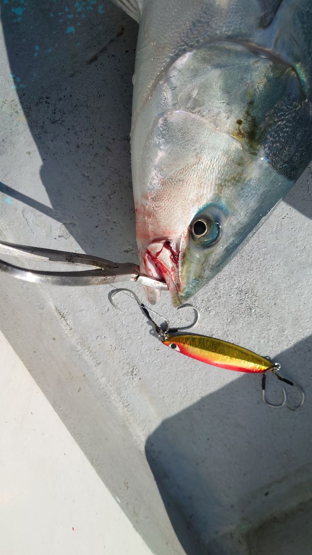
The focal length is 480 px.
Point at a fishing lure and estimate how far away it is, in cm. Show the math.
Location: (213, 350)
Endpoints: (108, 295), (303, 396)
Apparent size = √((303 − 108)² + (396 − 295)²) = 220 px
Physical size ≈ 14.5 cm
Depth = focal length × physical size / apparent size = 480 × 14.5 / 220 = 31.6 cm
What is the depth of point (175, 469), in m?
0.340
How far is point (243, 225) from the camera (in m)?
0.239
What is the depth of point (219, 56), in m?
0.225
